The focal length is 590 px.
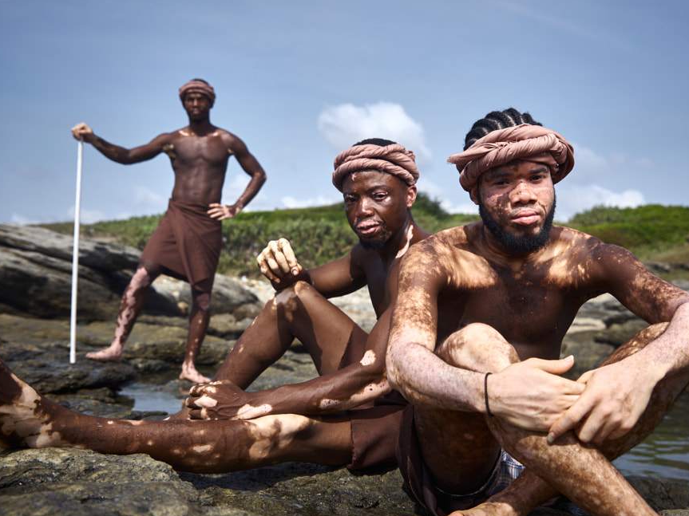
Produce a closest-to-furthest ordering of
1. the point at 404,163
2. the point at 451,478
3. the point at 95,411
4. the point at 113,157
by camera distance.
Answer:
the point at 451,478
the point at 404,163
the point at 95,411
the point at 113,157

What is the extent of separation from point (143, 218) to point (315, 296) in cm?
2395

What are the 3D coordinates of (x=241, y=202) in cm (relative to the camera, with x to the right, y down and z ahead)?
(-115, -62, 659)

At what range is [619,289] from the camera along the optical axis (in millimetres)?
2403

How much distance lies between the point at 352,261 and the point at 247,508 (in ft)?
5.11

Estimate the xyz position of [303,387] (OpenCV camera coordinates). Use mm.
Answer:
(-179, 574, 2603)

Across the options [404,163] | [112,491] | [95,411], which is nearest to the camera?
[112,491]

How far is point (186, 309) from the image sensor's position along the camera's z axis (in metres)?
10.6

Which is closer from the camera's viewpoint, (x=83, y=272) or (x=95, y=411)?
(x=95, y=411)

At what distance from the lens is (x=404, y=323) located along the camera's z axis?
2173 mm

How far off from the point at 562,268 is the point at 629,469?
8.34ft

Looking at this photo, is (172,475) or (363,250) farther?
(363,250)

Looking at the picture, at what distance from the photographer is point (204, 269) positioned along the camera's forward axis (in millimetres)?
6412

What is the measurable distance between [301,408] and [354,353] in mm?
524

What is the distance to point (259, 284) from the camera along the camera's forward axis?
47.1 feet

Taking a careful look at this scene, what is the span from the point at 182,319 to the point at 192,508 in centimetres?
812

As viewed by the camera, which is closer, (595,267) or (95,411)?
(595,267)

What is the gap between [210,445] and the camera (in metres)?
2.35

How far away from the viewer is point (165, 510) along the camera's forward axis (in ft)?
5.79

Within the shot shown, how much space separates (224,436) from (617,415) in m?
1.47

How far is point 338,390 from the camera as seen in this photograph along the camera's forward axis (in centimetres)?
258

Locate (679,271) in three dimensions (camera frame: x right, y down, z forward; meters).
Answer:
(9.24, 0.38, 16.01)

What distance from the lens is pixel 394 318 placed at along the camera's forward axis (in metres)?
2.22
